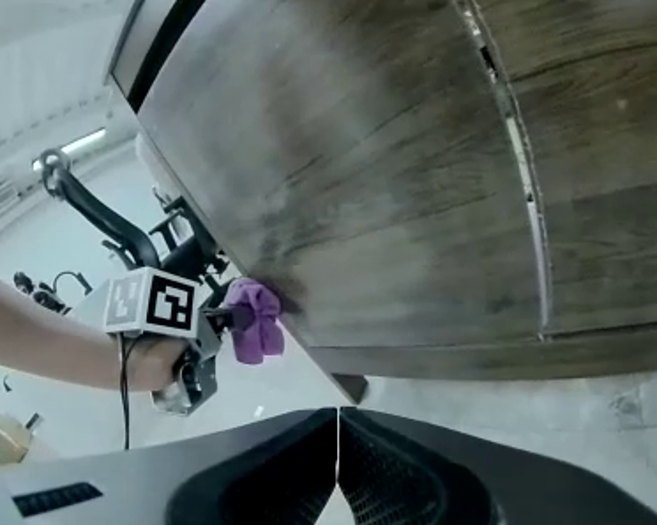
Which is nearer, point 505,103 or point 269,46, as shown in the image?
point 505,103

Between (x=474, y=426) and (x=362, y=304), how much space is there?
32.0 cm

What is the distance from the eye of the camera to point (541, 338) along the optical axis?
24.0 cm

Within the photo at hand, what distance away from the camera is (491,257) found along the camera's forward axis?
0.221 metres

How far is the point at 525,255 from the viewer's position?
205 millimetres

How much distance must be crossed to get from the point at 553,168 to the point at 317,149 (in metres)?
0.196

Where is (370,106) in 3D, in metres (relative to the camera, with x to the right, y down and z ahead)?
(0.032, -0.123, 0.194)

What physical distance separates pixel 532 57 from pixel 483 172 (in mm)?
90

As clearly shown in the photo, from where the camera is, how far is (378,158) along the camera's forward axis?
217mm

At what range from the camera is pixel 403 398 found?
1.673 feet

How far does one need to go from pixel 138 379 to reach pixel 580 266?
0.435 m

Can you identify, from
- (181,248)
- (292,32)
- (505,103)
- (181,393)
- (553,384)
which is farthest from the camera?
(181,248)

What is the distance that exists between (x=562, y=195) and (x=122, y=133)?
18.313ft

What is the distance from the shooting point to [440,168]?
0.200 m

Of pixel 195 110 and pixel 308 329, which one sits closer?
pixel 195 110

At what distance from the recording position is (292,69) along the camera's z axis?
0.199 m

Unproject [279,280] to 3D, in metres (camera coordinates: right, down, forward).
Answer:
(-0.070, 0.025, 0.384)

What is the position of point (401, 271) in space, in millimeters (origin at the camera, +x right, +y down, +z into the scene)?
(78, 9, 278)

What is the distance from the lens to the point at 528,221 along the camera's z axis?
187 mm

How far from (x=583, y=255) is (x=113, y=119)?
498.5 centimetres

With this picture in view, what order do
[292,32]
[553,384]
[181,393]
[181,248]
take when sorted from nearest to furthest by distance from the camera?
[292,32] → [181,393] → [553,384] → [181,248]

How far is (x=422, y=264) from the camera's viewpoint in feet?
0.858

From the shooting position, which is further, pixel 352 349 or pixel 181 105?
pixel 352 349
